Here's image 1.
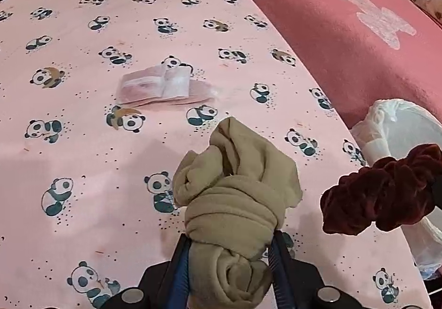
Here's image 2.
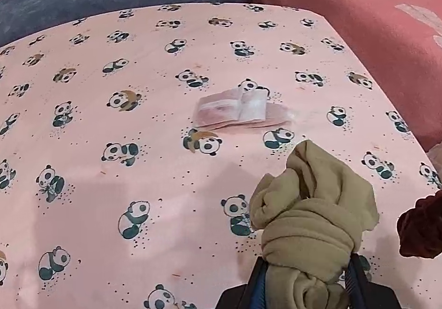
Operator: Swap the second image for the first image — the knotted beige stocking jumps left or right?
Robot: Left
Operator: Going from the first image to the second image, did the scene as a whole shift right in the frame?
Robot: Yes
